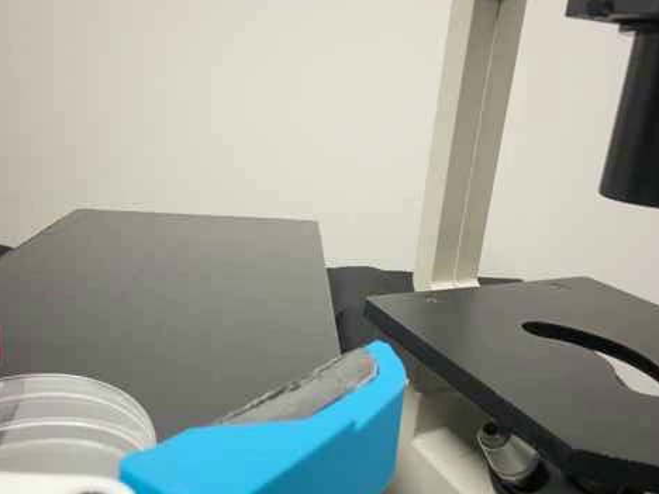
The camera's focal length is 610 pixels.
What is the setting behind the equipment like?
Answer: The equipment stands in front of a plain, pale wall, in what appears to be a laboratory.
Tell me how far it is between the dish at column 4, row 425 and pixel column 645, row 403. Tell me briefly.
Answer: About 25.5 cm.
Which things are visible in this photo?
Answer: A stack of clear round dishes, a blue gripper finger with a grey pad, a flat dark panel, and part of a microscope with a black stage are visible.
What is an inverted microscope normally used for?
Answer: Viewing specimens from below
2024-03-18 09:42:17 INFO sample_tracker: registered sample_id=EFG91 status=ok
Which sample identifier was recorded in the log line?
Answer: EFG91
